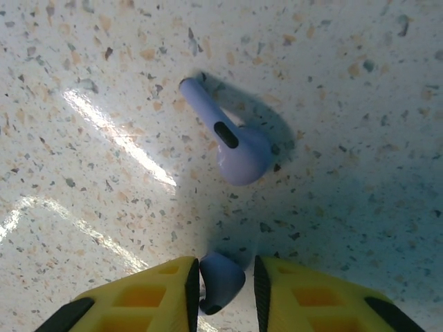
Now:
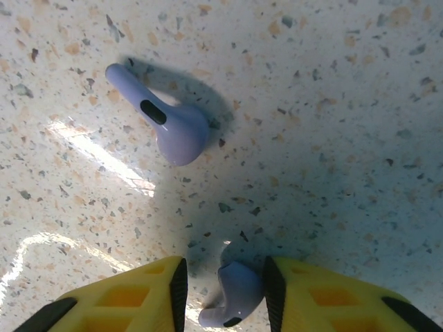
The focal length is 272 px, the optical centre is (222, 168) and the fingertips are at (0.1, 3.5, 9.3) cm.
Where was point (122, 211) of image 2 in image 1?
[163, 214]
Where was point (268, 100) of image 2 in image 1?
[331, 136]
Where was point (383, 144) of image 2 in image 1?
[435, 196]
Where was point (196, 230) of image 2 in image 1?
[232, 244]
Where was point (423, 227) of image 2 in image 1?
out of view
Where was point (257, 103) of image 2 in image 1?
[320, 137]
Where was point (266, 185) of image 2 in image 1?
[311, 214]
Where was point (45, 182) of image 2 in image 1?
[92, 174]
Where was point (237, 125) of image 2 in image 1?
[295, 154]
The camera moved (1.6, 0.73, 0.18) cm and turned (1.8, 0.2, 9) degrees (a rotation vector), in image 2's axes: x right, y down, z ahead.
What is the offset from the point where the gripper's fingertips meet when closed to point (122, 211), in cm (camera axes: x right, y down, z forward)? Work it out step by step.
Same point in image 1: (163, 214)
Lens distortion: small
Without the rotation = (163, 214) rotated by (-1.8, -0.2, -9) degrees = (170, 232)
Shift in x = 170 - 122 = 48 px
Pixels from centre = 170 - 222 = -52 px
Depth = (focal length · move right - pixels from centre · move ahead) / shift = (272 · 1.6 - (-52) · 0.18) / 48 = (435.2 - (-9.36)) / 48 = 444.56 / 48 = 9.3 cm
Right of the camera = (x - centre x) · depth / focal length = (122 - 222) · 9.3 / 272 = -3.4 cm
Down from the camera = (y - centre y) · depth / focal length = (211 - 168) · 9.3 / 272 = 1.5 cm
Offset = (right, down, depth) - fingertips = (-3.4, 1.5, 9.3) - (0.1, 3.5, 9.3) = (-3.5, -2.0, 0.0) cm
Is that point where the fingertips would close? no
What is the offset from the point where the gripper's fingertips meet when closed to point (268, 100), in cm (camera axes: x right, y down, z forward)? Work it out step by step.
Same point in image 1: (331, 136)
Lens distortion: small
Without the rotation = (331, 136) rotated by (-1.8, -0.2, -9) degrees = (324, 128)
Shift in x = 324 - 268 = 56 px
Pixels from centre = 324 - 222 = 102 px
Depth = (focal length · move right - pixels from centre · move ahead) / shift = (272 · 1.6 - 102 · 0.18) / 56 = (435.2 - 18.36) / 56 = 416.84 / 56 = 7.4 cm
Right of the camera = (x - centre x) · depth / focal length = (268 - 222) · 7.4 / 272 = 1.3 cm
Down from the camera = (y - centre y) · depth / focal length = (100 - 168) · 7.4 / 272 = -1.9 cm
Offset = (right, down, depth) - fingertips = (1.3, -1.9, 7.4) - (0.1, 3.5, 9.3) = (1.2, -5.4, -1.9) cm
Is that point where the fingertips would close? no
